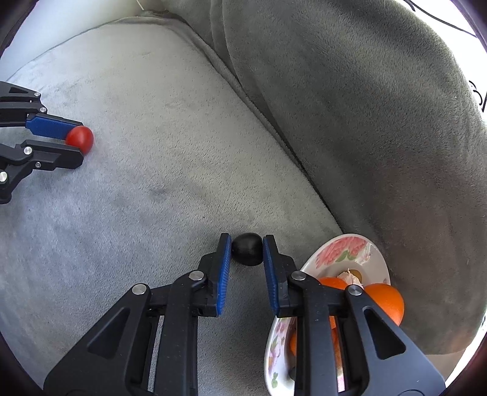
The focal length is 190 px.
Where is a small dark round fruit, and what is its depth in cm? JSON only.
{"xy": [247, 253], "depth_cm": 11.5}
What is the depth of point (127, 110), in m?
0.125
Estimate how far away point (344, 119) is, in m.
0.112
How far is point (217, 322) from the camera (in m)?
0.101
